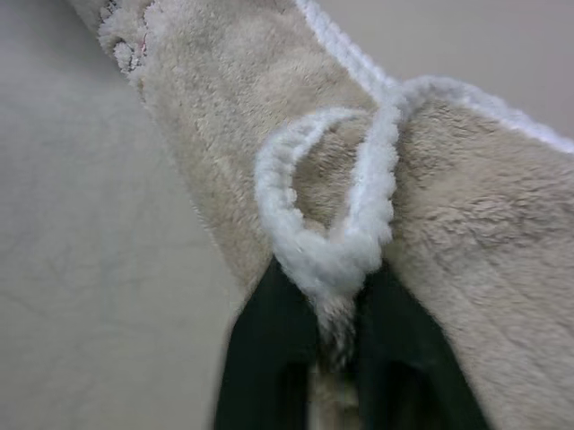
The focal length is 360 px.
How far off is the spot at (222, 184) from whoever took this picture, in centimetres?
10.0
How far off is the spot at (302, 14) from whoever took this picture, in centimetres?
12.5
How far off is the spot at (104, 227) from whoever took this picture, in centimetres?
12.7
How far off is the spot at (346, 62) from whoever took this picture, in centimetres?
11.5
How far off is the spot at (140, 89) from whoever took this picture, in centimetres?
12.4
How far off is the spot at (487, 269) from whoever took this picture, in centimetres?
7.8
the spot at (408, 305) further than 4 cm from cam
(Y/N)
Y
